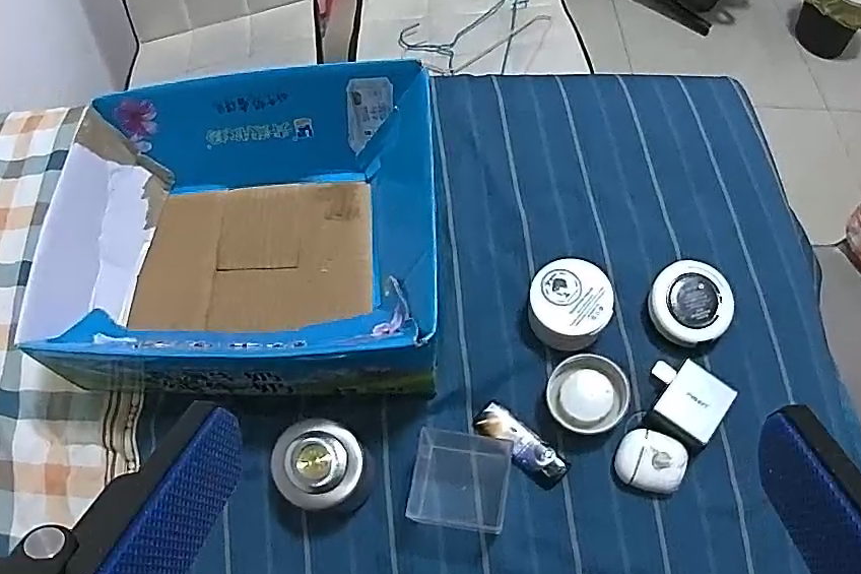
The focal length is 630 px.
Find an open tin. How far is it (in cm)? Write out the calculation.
Location: (587, 395)
Edge pixels: (545, 394), (630, 394)
Size in the image = 630 - 545 = 85 px
Physical size ≈ 6.4 cm
Distance = focal length × physical size / size in the image = 630 × 6.4 / 85 = 47.4 cm
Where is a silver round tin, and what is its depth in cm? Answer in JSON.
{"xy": [318, 466], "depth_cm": 39.6}
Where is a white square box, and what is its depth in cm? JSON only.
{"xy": [693, 403], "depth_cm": 44.3}
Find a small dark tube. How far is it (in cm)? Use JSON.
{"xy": [521, 444], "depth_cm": 44.6}
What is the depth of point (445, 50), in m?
1.072
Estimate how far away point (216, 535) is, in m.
0.403
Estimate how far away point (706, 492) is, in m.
0.432
